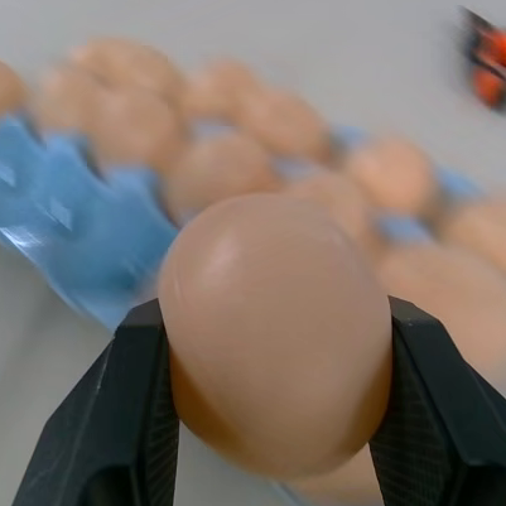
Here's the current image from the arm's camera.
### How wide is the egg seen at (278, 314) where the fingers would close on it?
3.3cm

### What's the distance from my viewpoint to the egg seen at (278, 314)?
7.1cm

